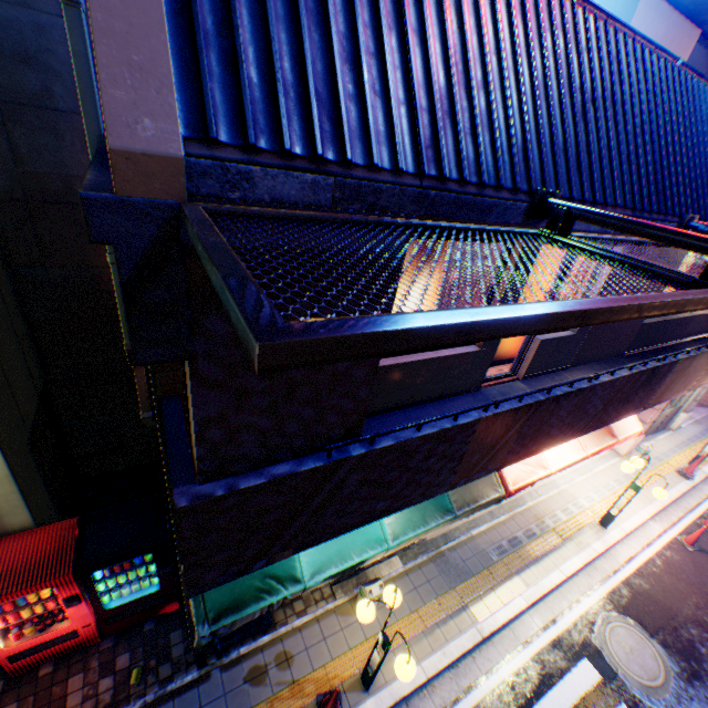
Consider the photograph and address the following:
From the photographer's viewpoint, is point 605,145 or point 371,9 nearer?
point 371,9

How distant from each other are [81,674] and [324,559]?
4.41m

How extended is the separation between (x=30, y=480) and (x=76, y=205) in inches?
165

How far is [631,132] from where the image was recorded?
10.8ft

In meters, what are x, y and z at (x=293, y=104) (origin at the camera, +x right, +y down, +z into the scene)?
(-0.29, -1.19, 1.68)

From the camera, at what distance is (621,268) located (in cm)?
214

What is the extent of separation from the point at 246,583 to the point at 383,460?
273 centimetres

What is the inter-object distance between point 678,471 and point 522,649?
921 centimetres

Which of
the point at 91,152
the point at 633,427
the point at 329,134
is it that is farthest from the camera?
the point at 633,427

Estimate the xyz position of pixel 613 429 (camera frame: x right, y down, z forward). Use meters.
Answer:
(6.15, 1.80, 8.40)

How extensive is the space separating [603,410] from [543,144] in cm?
453

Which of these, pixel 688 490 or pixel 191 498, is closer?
pixel 191 498

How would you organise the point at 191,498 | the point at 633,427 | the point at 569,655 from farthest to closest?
the point at 633,427
the point at 569,655
the point at 191,498

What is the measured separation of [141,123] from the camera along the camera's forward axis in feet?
4.27

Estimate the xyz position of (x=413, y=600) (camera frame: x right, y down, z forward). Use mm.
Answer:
(1191, 4954, 7125)

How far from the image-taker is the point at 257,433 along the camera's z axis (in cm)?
246

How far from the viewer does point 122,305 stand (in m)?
4.08

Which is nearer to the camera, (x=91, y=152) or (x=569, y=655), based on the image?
(x=91, y=152)

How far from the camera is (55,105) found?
4.84m

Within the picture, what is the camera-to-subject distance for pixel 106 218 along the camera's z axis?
1354 mm

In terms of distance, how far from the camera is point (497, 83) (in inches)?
94.3

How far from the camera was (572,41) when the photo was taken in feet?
9.42

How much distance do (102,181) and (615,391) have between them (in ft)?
20.9
